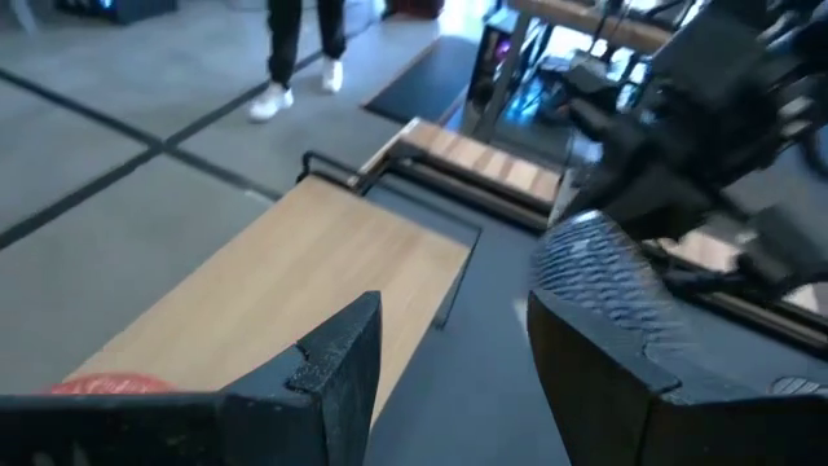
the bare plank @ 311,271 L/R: left
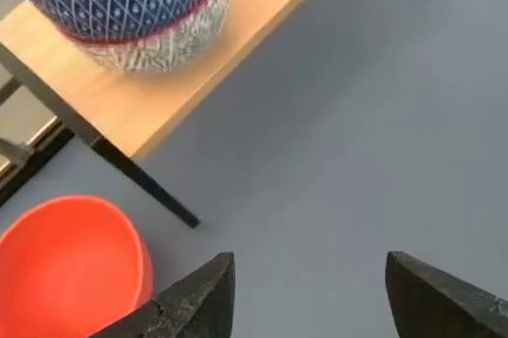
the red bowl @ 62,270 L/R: left
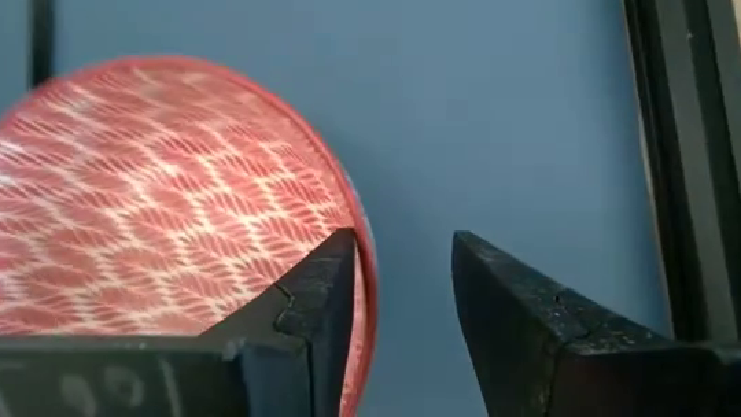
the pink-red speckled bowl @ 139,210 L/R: left
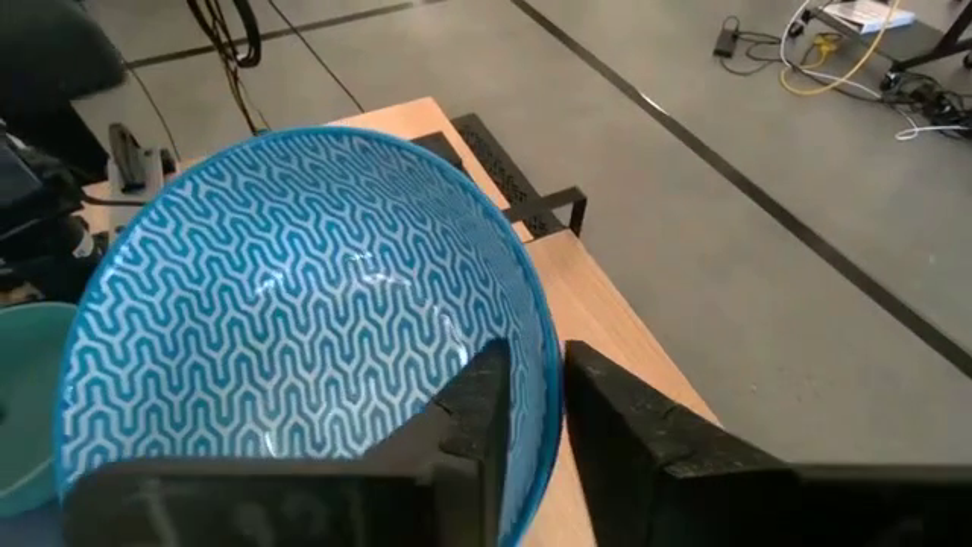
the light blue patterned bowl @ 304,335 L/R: left
